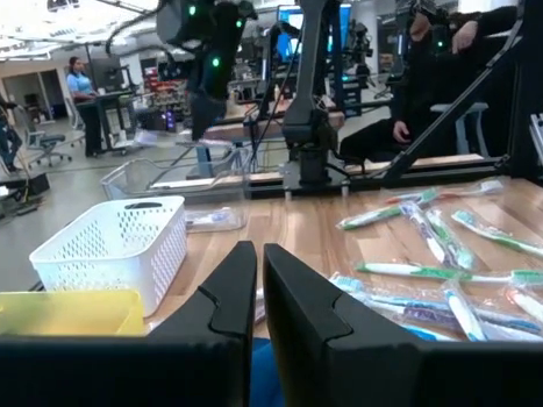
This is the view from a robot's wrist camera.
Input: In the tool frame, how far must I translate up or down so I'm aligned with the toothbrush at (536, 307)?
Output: It's 16.3 cm down.
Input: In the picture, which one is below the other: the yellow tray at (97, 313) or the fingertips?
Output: The yellow tray at (97, 313) appears below the fingertips in the picture.
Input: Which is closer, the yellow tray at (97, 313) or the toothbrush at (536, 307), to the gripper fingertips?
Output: Closer one's the yellow tray.
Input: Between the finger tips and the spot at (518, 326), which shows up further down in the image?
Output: In the image, the spot at (518, 326) appears further down.
